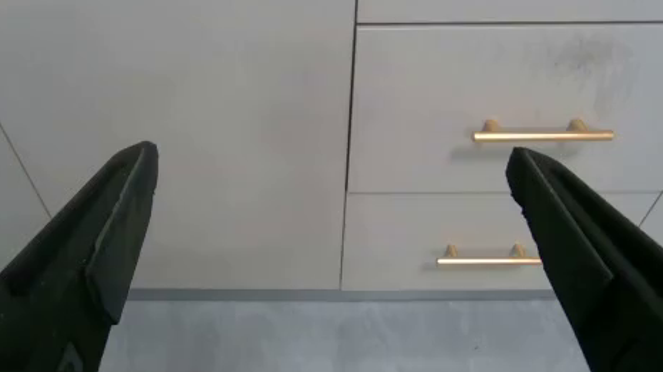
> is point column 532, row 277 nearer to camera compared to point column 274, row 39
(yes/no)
No
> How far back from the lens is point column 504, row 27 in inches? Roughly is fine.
Roughly 18 in
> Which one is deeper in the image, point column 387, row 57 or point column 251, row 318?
Point column 251, row 318
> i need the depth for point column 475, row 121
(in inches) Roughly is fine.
Roughly 22 in
